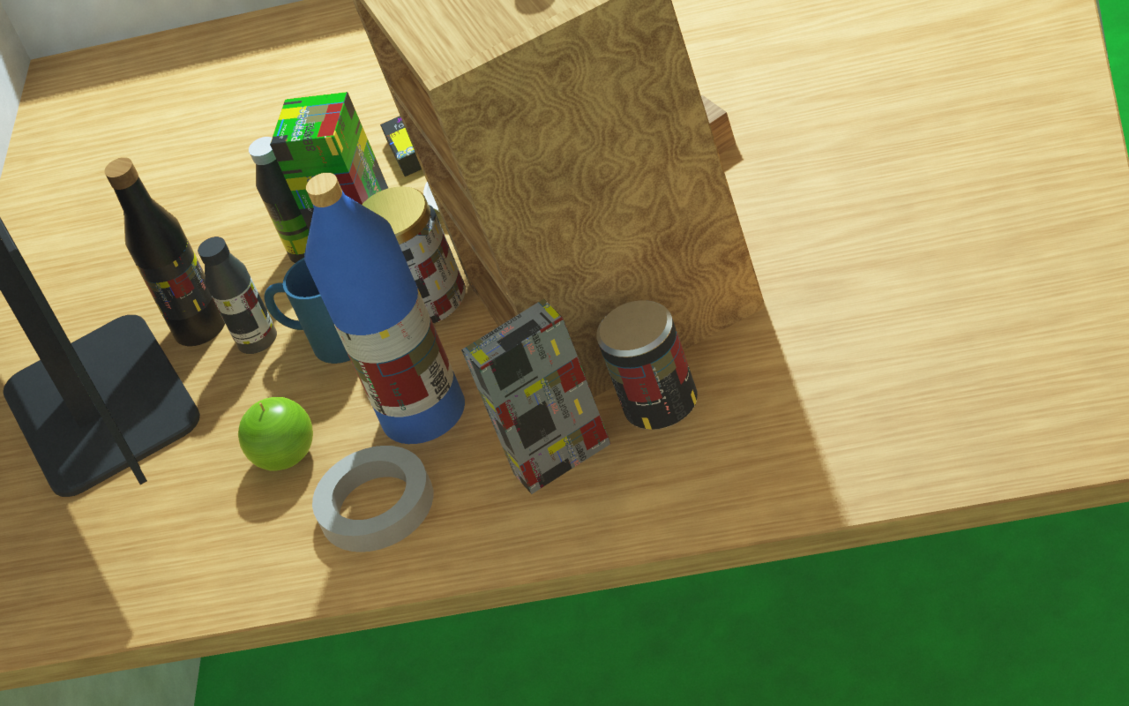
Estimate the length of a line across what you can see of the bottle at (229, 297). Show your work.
Physical span ≈ 4.4 cm
Endpoints: (216, 304), (254, 285)
Apparent span = √((254 − 216)² + (304 − 285)²) = 42 px
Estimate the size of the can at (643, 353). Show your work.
Physical span ≈ 12.6 cm
Endpoints: (626, 304), (668, 426)
Apparent span = √((668 − 626)² + (426 − 304)²) = 129 px
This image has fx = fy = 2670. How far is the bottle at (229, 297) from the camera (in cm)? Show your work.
Depth = focal length × physical span ÷ apparent span = 2670 × 4.4 ÷ 42 = 279.7 cm
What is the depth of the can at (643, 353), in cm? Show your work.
Depth = focal length × physical span ÷ apparent span = 2670 × 12.6 ÷ 129 = 260.8 cm
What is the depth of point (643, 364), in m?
2.506
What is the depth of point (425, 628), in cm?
345.3
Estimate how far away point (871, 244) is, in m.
2.674
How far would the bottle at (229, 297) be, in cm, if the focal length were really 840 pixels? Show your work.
Depth = focal length × physical span ÷ apparent span = 840 × 4.4 ÷ 42 = 88.0 cm
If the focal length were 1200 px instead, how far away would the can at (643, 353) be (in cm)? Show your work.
Depth = focal length × physical span ÷ apparent span = 1200 × 12.6 ÷ 129 = 117.2 cm
